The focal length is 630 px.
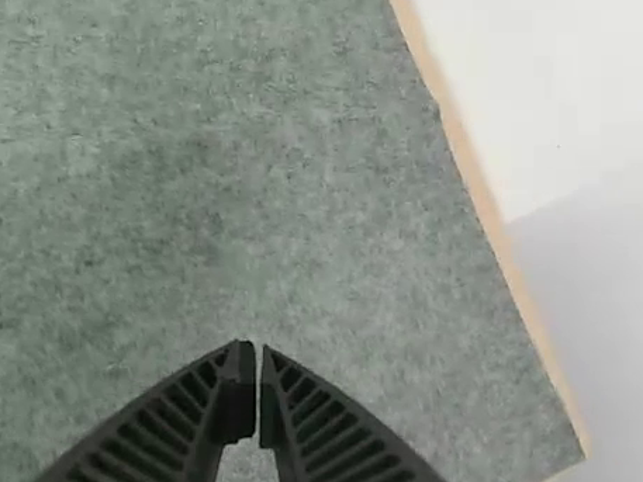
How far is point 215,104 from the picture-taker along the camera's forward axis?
419mm

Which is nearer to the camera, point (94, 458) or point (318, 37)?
point (94, 458)

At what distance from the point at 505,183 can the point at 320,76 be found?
17.4 centimetres

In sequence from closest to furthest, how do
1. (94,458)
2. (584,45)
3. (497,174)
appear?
(94,458) < (584,45) < (497,174)

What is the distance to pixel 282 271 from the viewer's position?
0.41 m

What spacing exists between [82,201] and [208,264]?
81 mm

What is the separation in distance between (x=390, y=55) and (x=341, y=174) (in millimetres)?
125

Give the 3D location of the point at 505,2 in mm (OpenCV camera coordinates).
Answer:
(139, -181, 492)

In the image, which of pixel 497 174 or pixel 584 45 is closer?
pixel 584 45

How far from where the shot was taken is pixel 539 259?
1.674 ft

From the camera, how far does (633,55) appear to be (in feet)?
1.42

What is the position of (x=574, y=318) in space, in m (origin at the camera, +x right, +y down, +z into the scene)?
(0.196, 0.060, 0.499)

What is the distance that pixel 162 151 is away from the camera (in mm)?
389

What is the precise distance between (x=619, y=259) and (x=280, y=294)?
0.816 ft

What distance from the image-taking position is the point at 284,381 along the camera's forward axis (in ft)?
0.41

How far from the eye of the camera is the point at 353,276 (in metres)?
0.43

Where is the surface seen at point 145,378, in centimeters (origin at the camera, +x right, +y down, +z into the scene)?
(-9.6, 7.5, 34.2)

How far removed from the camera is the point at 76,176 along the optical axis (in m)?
0.36

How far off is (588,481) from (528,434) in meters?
0.10

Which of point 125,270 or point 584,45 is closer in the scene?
point 125,270

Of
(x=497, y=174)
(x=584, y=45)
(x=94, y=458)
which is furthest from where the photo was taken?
(x=497, y=174)

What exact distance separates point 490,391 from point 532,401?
42 millimetres

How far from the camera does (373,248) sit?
1.472 ft
